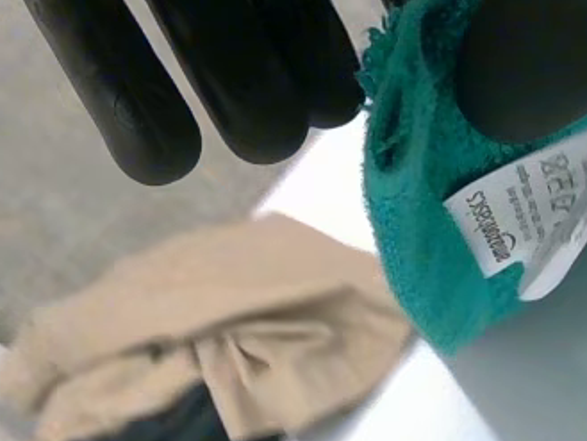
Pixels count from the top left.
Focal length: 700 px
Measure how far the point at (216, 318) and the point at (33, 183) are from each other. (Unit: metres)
0.369 m

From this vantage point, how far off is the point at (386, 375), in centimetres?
42.4 cm

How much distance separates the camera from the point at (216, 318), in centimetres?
44.6 cm

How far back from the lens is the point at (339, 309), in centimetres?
43.7 cm

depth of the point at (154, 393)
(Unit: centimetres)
45.4 cm

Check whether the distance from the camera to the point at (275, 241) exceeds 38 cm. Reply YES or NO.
YES

